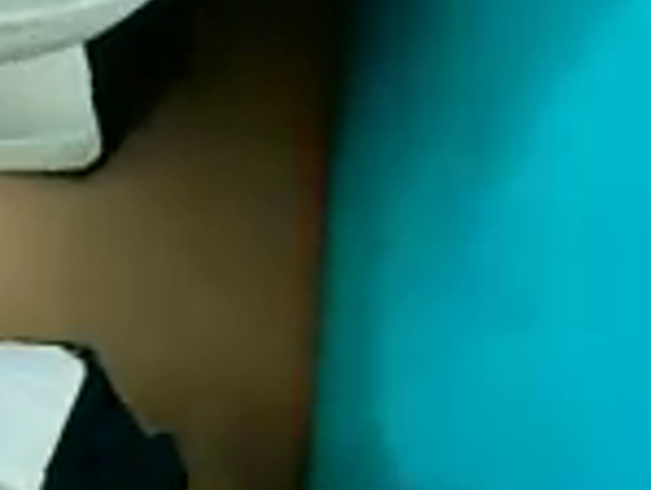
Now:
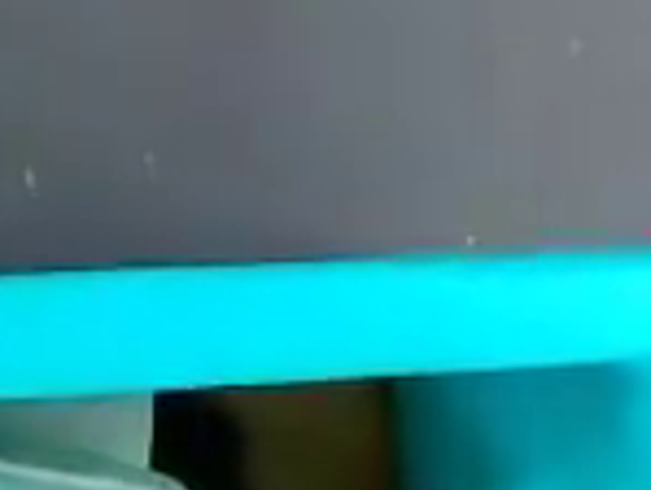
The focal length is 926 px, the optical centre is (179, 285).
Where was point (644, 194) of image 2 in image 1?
out of view
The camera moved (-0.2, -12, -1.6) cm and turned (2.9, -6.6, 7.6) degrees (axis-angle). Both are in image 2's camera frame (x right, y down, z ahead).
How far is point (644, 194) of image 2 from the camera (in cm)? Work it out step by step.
In image 1: out of view, so can't triangulate
Depth ≈ 21.0 cm
